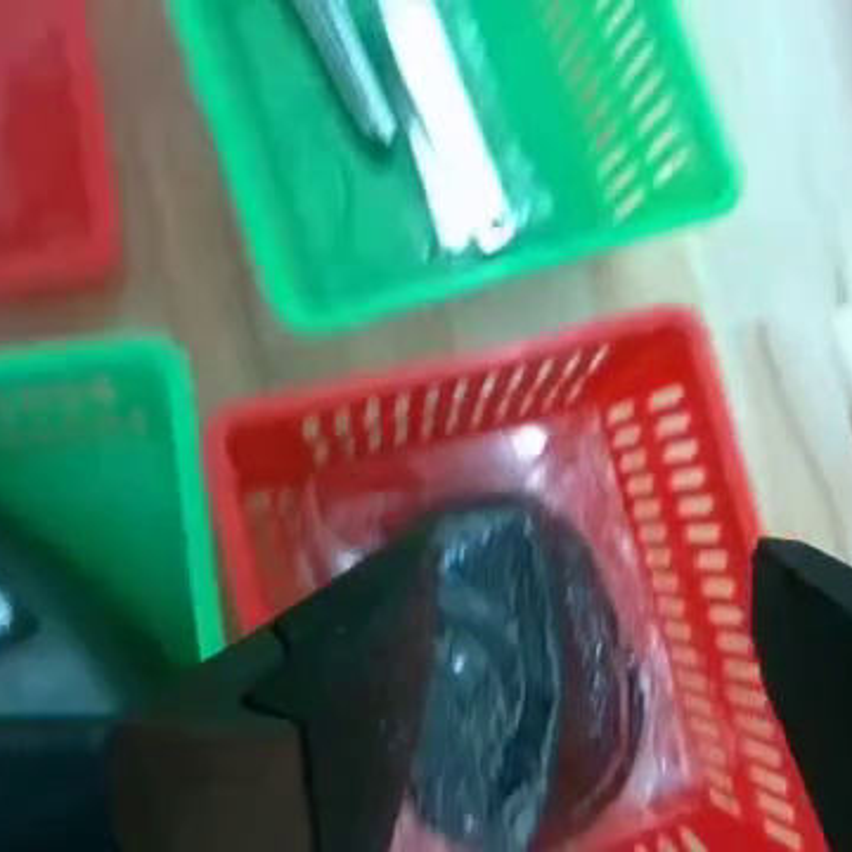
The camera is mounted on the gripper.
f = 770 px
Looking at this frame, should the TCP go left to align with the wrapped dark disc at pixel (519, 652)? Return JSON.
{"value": true}
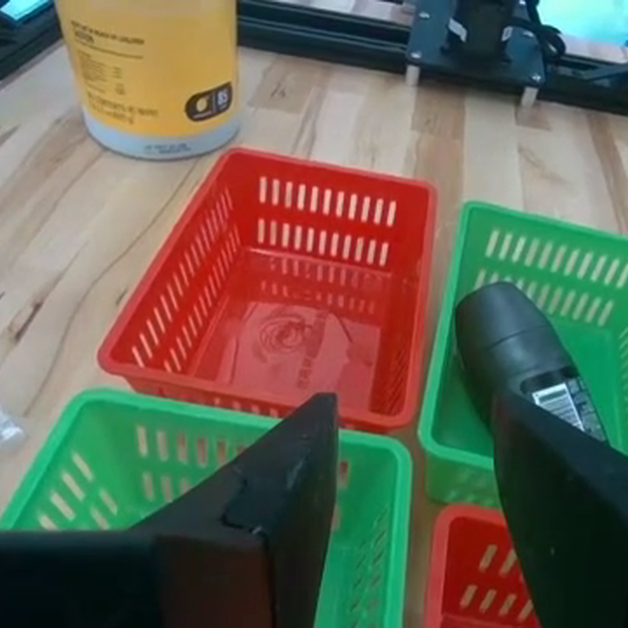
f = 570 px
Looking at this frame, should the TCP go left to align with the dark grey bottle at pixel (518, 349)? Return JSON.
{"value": false}
